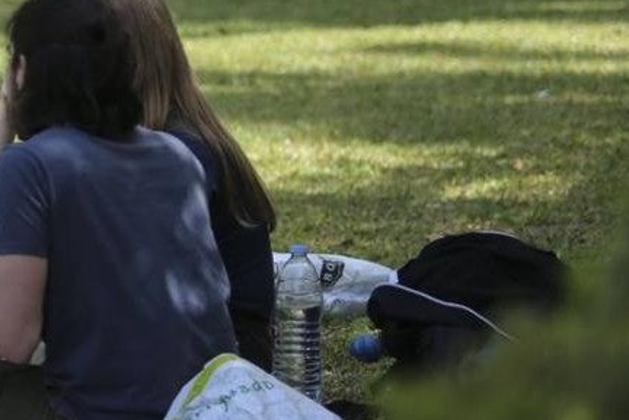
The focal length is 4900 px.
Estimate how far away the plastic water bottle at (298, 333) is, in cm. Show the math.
Endpoints: (297, 244), (298, 391)
Real size ≈ 32.9 cm
Size in pixels = √((298 - 297)² + (391 - 244)²) = 147 px
Depth = focal length × real size / size in pixels = 4900 × 32.9 / 147 = 1096.7 cm
